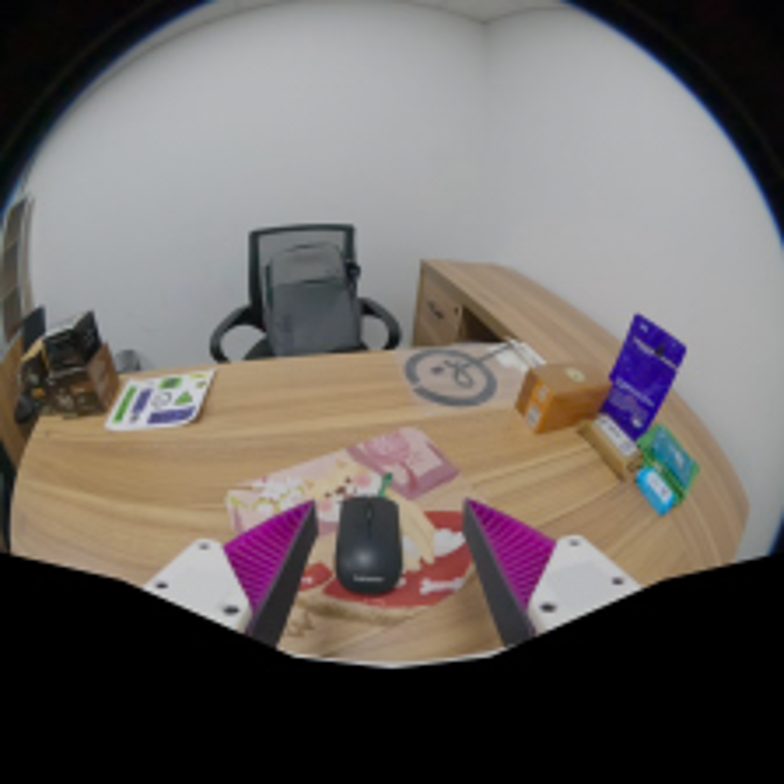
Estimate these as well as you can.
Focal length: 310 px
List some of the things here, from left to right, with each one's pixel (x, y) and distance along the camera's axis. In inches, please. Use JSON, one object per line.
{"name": "white sticker sheet", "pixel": [159, 400], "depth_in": 15.3}
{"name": "black office chair", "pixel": [302, 278], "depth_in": 38.5}
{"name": "gray backpack", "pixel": [309, 295], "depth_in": 38.8}
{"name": "black computer mouse", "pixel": [369, 551], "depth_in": 9.1}
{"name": "pink cartoon mouse pad", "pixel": [432, 495], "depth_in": 12.6}
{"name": "small brown box", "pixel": [554, 397], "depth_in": 14.7}
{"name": "brown cardboard box", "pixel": [600, 432], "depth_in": 15.1}
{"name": "purple pouch", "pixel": [649, 362], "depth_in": 14.5}

